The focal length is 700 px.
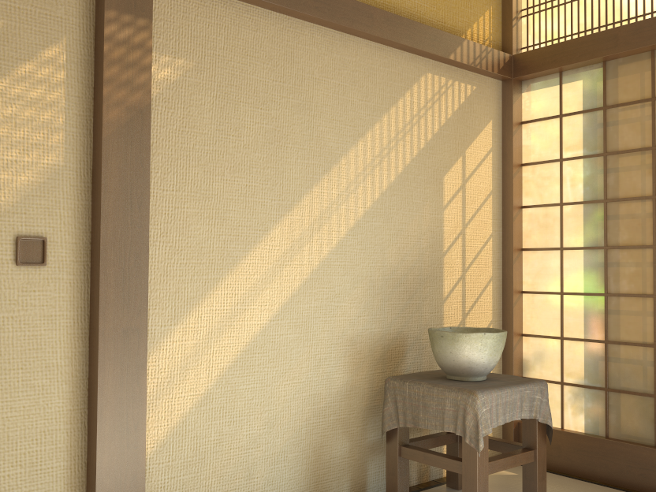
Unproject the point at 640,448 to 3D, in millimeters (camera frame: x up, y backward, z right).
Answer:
(-1014, -3552, 1565)

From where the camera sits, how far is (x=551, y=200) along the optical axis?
13.2ft

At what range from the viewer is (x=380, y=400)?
345cm

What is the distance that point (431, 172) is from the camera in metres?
3.74

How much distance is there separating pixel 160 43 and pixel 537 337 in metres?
2.64

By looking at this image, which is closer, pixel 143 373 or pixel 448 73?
pixel 143 373

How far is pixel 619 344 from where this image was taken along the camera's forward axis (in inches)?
145

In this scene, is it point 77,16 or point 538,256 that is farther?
point 538,256

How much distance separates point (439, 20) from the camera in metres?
3.82

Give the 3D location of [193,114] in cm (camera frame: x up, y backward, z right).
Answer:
(53, -279, -54)

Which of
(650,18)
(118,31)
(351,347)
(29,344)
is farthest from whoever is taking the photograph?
(650,18)

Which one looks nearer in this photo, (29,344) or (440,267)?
(29,344)

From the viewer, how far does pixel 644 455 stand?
3.54 m

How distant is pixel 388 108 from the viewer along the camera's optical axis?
139 inches

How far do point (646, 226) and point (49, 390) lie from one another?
2925 millimetres

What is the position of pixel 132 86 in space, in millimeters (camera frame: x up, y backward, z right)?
(582, -2530, -715)

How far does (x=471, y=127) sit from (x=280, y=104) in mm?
1368

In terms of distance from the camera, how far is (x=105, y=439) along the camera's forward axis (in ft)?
7.98

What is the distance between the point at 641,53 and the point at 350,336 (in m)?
2.10

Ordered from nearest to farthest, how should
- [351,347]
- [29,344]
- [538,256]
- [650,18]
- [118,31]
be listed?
[29,344] < [118,31] < [351,347] < [650,18] < [538,256]

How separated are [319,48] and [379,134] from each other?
0.53 m

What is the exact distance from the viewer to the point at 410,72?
365cm

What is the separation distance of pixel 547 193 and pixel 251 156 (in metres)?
1.91
